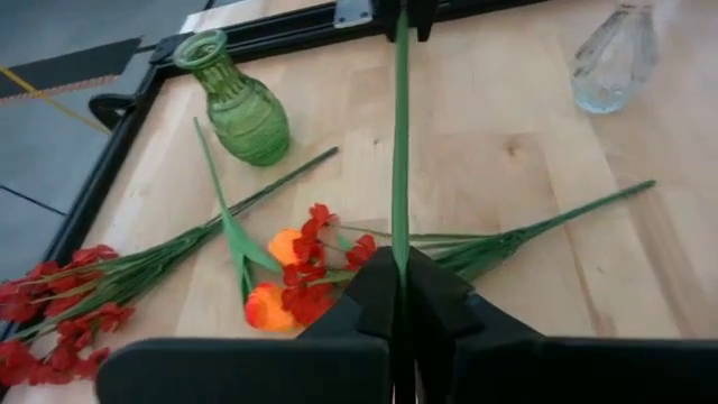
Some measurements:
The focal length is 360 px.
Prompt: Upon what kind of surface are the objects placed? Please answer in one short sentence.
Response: The objects are placed on a light-coloured wooden tabletop.

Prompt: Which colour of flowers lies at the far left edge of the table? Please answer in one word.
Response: Red

Prompt: Tell me how far into the scene the point at column 47, row 39 sits, measured from the camera. Round it.
Response: 303cm

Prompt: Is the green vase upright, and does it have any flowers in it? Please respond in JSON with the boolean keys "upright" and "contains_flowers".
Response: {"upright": true, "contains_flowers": false}

Prompt: how far is the green vase seen at column 238, row 103 from the point at column 47, row 39 in real life
Round it.
Response: 392cm

